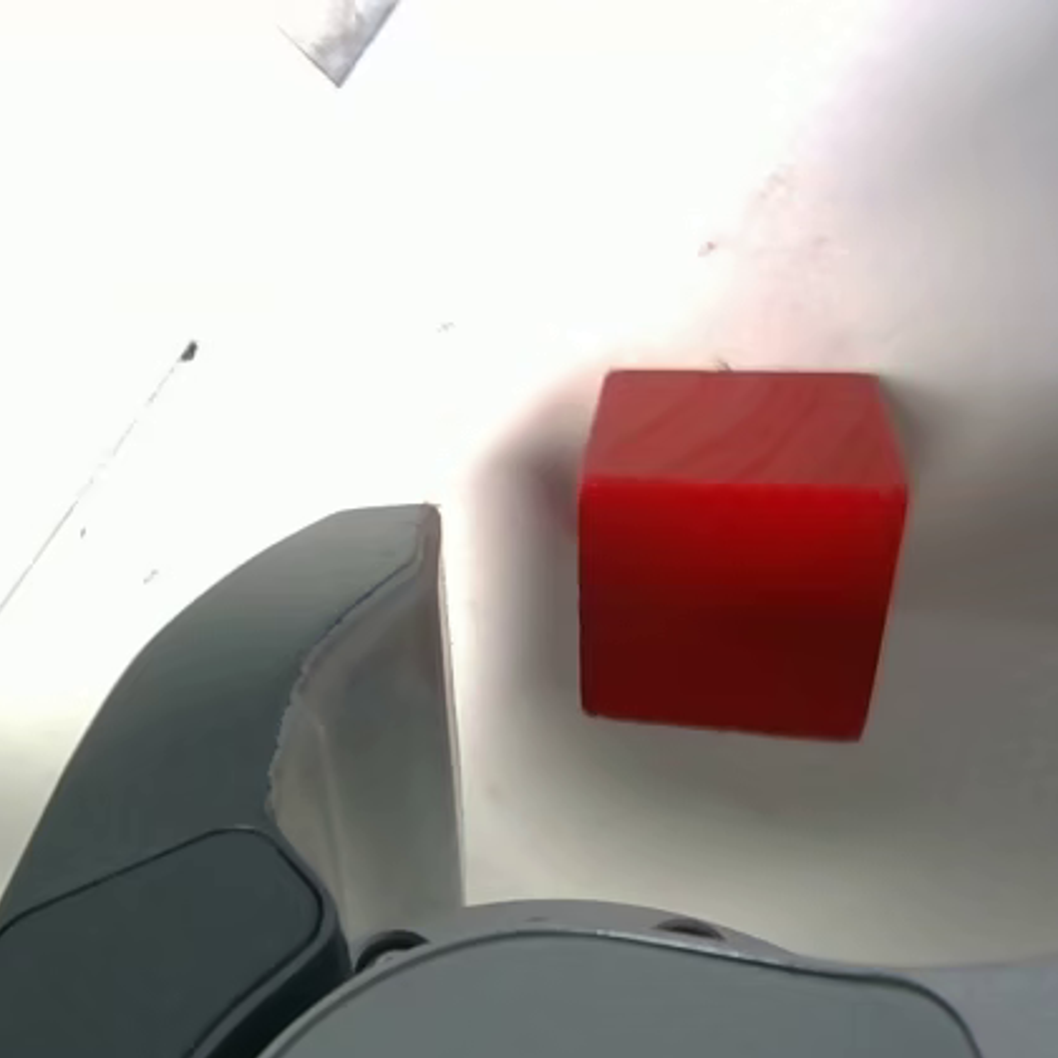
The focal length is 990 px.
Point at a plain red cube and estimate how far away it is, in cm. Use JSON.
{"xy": [739, 547], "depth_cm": 12.4}
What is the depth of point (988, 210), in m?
0.133
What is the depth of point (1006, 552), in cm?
15.8
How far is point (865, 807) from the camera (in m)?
0.193
